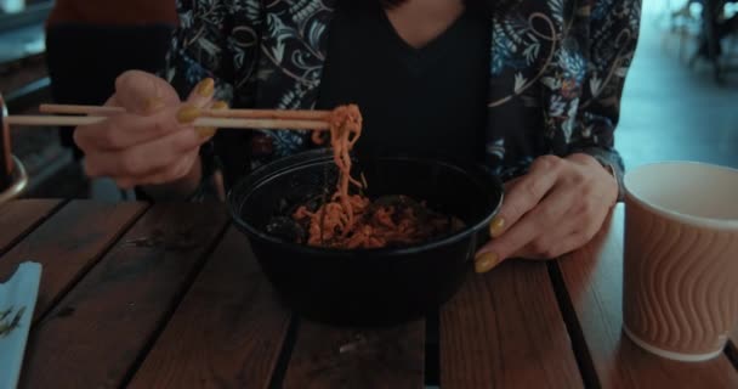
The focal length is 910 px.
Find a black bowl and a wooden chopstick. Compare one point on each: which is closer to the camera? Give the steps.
Black bowl: at (367, 269), depth ≈ 53.5 cm
Wooden chopstick: at (206, 112), depth ≈ 61.0 cm
Compare the depths: 53.5 < 61.0
Closer to the camera: black bowl
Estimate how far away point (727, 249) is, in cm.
51.1
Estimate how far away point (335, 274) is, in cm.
53.9
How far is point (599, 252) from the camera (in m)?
0.67
